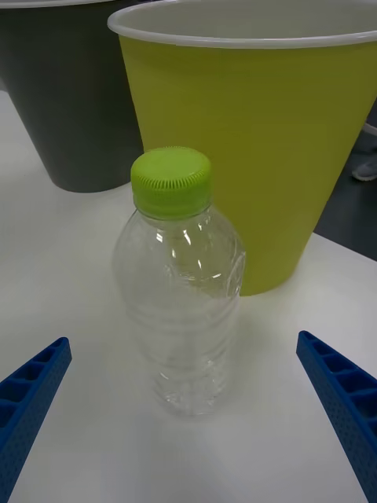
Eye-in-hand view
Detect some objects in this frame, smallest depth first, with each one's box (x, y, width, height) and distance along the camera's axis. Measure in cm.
1. clear plastic bottle: [113, 147, 132, 268]; 12.7 cm
2. yellow-green bucket: [108, 0, 269, 295]; 16.7 cm
3. dark gray bucket: [0, 0, 142, 193]; 34.2 cm

